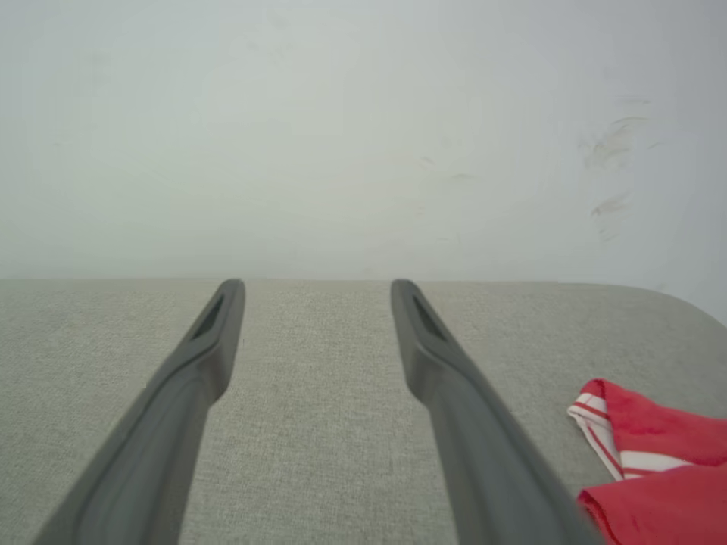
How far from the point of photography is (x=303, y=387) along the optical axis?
28.2 centimetres

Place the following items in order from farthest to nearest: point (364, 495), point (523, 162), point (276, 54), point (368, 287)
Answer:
1. point (523, 162)
2. point (276, 54)
3. point (368, 287)
4. point (364, 495)

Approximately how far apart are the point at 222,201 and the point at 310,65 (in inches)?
9.90

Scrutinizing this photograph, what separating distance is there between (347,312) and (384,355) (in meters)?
0.07

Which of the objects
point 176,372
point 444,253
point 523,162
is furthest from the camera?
point 444,253

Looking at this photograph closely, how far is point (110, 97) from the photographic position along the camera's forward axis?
51.6 cm

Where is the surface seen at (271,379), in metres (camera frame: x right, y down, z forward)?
(-0.073, 0.085, 0.288)

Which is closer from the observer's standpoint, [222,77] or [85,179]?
[222,77]

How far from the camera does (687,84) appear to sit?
0.49 meters

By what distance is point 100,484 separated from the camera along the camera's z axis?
0.05m

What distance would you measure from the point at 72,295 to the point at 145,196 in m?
0.23

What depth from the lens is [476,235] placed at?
60.5cm

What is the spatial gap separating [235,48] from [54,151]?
372 mm

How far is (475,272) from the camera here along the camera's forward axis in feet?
2.09

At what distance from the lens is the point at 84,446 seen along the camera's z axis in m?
0.23

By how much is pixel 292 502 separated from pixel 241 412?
3.01 inches

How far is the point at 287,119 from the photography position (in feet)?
1.74

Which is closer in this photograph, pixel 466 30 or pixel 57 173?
pixel 466 30

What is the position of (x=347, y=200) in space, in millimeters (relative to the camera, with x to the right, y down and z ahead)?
(-25, -116, 585)

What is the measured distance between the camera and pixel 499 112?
521mm

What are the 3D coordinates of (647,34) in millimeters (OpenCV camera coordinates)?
(345, -290, 472)

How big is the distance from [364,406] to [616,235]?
0.53 m
